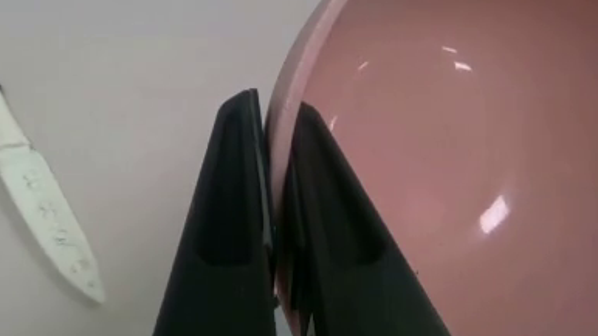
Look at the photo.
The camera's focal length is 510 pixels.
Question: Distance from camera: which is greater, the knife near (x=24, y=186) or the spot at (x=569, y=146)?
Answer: knife near (x=24, y=186)

